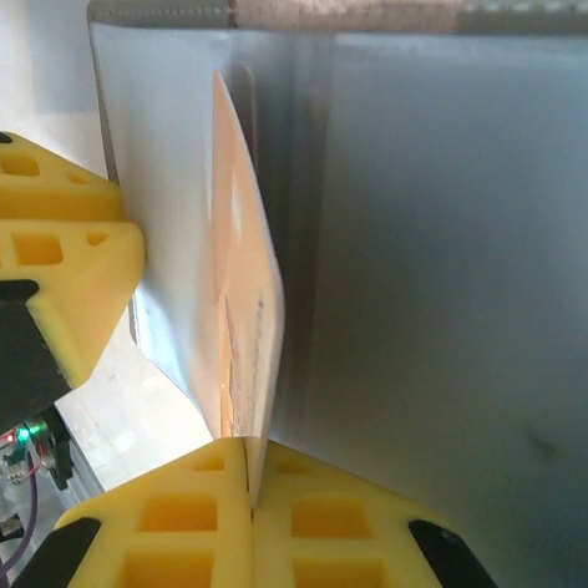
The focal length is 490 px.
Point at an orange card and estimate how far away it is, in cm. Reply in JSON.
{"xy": [247, 277], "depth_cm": 7.7}
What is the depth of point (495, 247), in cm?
6.6
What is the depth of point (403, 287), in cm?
7.9
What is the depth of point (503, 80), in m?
0.060
